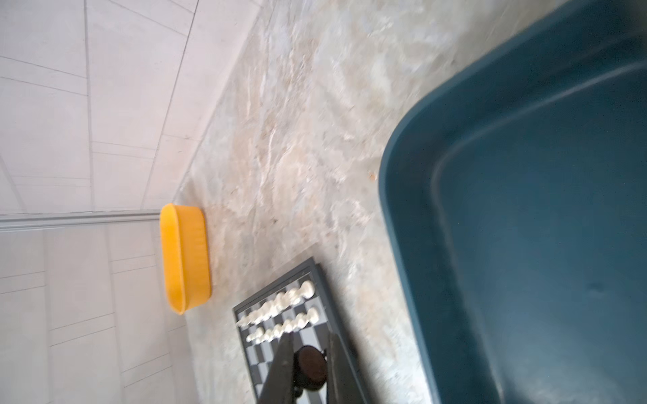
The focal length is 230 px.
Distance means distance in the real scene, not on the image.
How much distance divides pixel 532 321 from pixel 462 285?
4.2 cm

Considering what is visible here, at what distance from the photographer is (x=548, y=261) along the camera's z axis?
0.470ft

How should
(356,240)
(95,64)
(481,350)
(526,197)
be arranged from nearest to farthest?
(526,197) → (481,350) → (356,240) → (95,64)

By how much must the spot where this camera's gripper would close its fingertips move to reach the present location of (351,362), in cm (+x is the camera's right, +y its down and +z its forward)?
(4.3, 9.1, 14.2)

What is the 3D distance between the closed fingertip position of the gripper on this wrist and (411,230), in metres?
0.104

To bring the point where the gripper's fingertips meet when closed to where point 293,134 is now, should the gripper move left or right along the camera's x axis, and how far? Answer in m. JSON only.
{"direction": "left", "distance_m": 0.025}

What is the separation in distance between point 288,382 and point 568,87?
0.672 ft

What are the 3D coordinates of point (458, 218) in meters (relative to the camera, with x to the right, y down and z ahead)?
(0.114, 0.001, 0.176)

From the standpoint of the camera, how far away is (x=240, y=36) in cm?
40.2

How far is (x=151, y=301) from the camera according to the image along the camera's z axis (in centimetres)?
75.0

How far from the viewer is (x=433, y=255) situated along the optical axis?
0.551 feet

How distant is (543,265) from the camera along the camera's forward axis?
0.144 metres

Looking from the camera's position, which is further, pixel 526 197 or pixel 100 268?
pixel 100 268

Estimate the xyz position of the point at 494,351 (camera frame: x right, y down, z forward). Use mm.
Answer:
(133, 91, 164)

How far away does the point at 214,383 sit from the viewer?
1.890 feet

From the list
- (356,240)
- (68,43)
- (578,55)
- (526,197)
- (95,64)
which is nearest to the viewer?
(578,55)

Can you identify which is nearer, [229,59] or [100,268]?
[229,59]

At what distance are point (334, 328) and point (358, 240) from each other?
0.093 metres

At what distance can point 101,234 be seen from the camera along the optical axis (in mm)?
731

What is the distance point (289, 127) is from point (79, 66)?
36.3 centimetres

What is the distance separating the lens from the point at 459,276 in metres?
0.178

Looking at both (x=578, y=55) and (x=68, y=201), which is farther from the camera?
(x=68, y=201)

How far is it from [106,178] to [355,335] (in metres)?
0.726

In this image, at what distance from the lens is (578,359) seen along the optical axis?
13.6cm

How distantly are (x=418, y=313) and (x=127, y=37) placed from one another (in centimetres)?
52.0

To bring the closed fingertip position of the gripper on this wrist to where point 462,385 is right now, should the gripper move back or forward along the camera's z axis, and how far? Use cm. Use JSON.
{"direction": "forward", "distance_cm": 5.7}

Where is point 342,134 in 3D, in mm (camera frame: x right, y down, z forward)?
(34, -87, 253)
